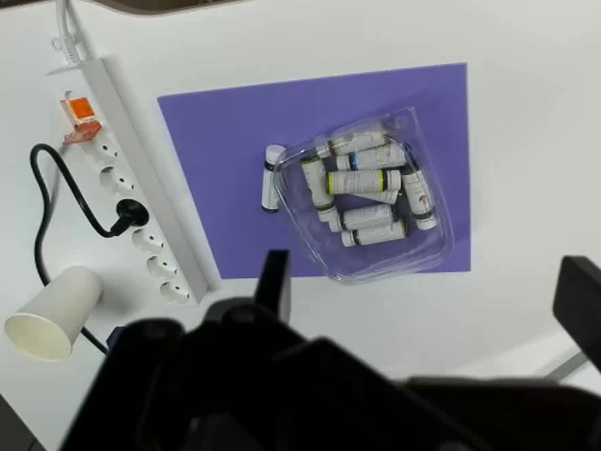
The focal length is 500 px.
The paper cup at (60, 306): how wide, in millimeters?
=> 77 millimeters
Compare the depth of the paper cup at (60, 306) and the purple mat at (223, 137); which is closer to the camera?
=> the purple mat
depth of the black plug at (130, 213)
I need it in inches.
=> 23.4 inches
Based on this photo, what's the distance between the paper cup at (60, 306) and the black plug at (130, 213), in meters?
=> 0.178 meters
